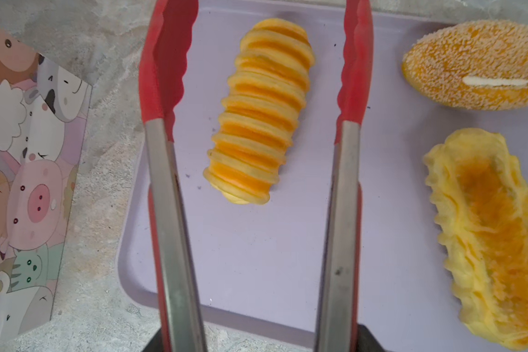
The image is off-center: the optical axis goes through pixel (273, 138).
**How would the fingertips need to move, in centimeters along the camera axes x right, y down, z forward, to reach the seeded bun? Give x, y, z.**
(16.1, -11.4, 12.7)

